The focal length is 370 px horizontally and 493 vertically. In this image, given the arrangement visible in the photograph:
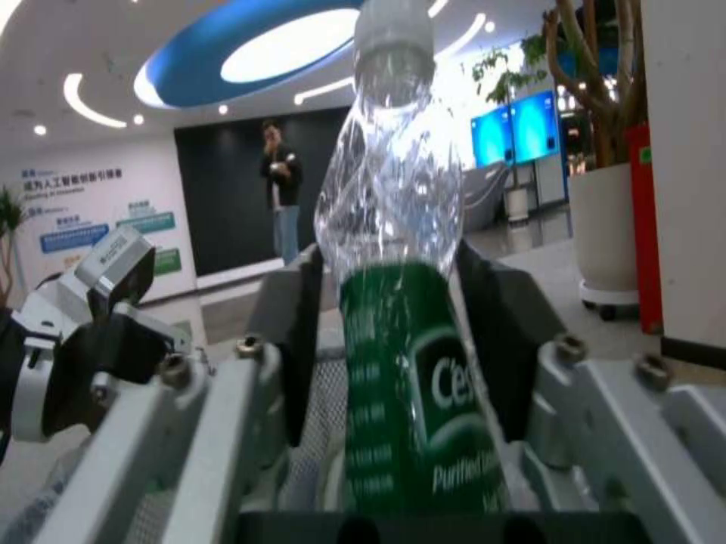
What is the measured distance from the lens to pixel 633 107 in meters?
1.394

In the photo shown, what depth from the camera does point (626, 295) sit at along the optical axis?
139.0 centimetres

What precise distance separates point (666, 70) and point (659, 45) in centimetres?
5.8

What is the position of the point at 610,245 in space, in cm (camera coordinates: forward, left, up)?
(141.0, -96.6, 7.8)

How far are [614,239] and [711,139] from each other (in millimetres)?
494

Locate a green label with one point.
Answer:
(400,317)

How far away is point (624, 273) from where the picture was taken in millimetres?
1395

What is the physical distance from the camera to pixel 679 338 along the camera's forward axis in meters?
1.063

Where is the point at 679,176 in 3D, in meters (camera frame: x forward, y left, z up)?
(1.009, -0.885, 0.202)

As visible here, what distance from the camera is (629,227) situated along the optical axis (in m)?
1.349

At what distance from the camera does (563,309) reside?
1.725 meters

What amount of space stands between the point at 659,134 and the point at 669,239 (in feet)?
0.749

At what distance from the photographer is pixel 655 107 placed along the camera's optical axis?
3.404 ft

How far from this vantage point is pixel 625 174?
4.324ft

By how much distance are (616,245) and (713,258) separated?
0.436m
